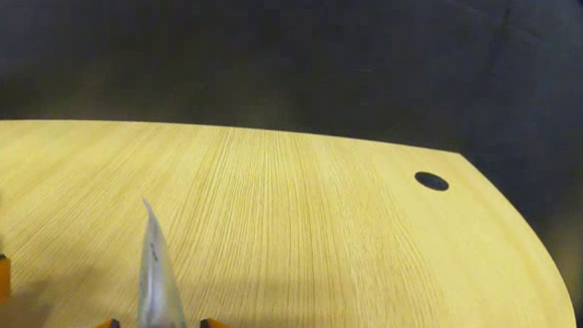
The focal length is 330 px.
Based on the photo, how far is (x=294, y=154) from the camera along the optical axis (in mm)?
458

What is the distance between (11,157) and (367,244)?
489 mm

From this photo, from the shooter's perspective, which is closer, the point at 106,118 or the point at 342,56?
the point at 342,56

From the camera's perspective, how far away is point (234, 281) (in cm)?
22.6

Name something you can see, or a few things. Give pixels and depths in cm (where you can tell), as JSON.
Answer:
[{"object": "white-and-blue tube", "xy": [161, 319]}, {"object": "table", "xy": [331, 237], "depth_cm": 29.8}]

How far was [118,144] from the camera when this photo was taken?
1.390 feet

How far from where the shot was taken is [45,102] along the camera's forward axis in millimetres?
462

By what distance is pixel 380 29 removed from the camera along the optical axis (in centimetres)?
42.8

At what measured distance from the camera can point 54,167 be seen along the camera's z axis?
33.7 centimetres

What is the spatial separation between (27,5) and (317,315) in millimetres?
616

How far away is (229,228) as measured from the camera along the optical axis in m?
0.286

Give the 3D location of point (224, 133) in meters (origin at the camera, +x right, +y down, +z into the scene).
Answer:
(-0.104, -0.054, 0.499)

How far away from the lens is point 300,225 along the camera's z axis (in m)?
0.307

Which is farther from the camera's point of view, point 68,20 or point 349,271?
point 68,20

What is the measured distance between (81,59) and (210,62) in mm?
216

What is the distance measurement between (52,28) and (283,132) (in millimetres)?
430

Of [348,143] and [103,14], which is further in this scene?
[348,143]

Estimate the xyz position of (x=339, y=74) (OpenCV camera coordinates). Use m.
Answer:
(0.082, -0.148, 0.474)
